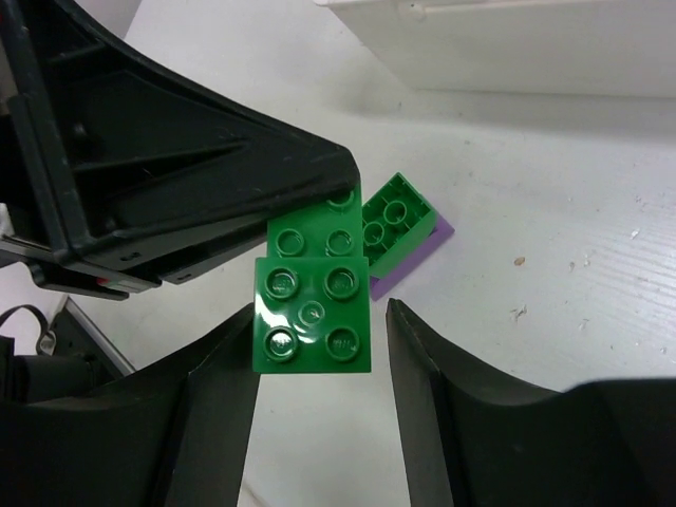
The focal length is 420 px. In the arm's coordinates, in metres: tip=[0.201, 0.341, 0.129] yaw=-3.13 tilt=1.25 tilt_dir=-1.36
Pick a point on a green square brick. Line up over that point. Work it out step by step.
Green square brick: at (311, 321)
Where the gripper would land: (325, 310)
Error right in the image ≈ 0.010 m, ignoring height (the point only appears left of the landing spot because of the viewpoint)
Error up in the image ≈ -0.008 m
Image right, in the arm's axes = (cos(yaw), sin(yaw)) = (cos(-3.13), sin(-3.13)) = (-1.000, -0.012)
Image up, in the arm's axes = (-sin(yaw), cos(yaw)) = (0.012, -1.000)
Move = error right × image right + error up × image up = 0.010 × (-1.000, -0.012) + (-0.008) × (0.012, -1.000) = (-0.010, 0.008) m
Goal = tip + move = (0.201, 0.341) + (-0.010, 0.008) = (0.191, 0.349) m
Distance to move = √((-0.010)² + 0.008²) = 0.013 m
Lined up before moving (within 0.02 m)? 0.013 < 0.02, so yes
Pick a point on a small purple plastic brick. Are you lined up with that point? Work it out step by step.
Small purple plastic brick: at (381, 285)
Where the gripper would land: (325, 310)
Error right in the image ≈ -0.023 m, ignoring height (the point only appears right of the landing spot because of the viewpoint)
Error up in the image ≈ 0.033 m
Image right, in the arm's axes = (cos(yaw), sin(yaw)) = (cos(-3.13), sin(-3.13)) = (-1.000, -0.012)
Image up, in the arm's axes = (-sin(yaw), cos(yaw)) = (0.012, -1.000)
Move = error right × image right + error up × image up = -0.023 × (-1.000, -0.012) + 0.033 × (0.012, -1.000) = (0.023, -0.033) m
Goal = tip + move = (0.201, 0.341) + (0.023, -0.033) = (0.224, 0.308) m
Distance to move = √(0.023² + (-0.033)²) = 0.040 m
Lined up (within 0.02 m)? 0.040 ≥ 0.02, so no
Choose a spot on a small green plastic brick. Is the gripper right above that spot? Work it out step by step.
Small green plastic brick: at (399, 219)
Where the gripper would land: (325, 310)
Error right in the image ≈ 0.002 m
Error up in the image ≈ 0.061 m
Image right, in the arm's axes = (cos(yaw), sin(yaw)) = (cos(-3.13), sin(-3.13)) = (-1.000, -0.012)
Image up, in the arm's axes = (-sin(yaw), cos(yaw)) = (0.012, -1.000)
Move = error right × image right + error up × image up = 0.002 × (-1.000, -0.012) + 0.061 × (0.012, -1.000) = (-0.001, -0.061) m
Goal = tip + move = (0.201, 0.341) + (-0.001, -0.061) = (0.200, 0.280) m
Distance to move = √((-0.001)² + (-0.061)²) = 0.061 m
Lined up (within 0.02 m)? 0.061 ≥ 0.02, so no
